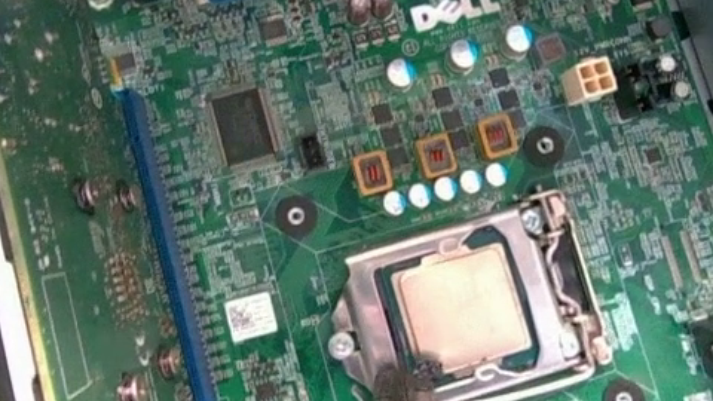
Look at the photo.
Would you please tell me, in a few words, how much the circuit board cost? Can't tell from the photo.
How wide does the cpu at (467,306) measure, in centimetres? 3.1
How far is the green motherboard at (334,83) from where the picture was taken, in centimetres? 17.3
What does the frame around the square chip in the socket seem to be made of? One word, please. Metal
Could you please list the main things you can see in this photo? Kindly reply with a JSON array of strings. ["green circuit board", "processor", "processor socket frame", "long blue slot", "capacitors", "square orange-framed components", "black chip", "white label with a printed code", "white power connector"]
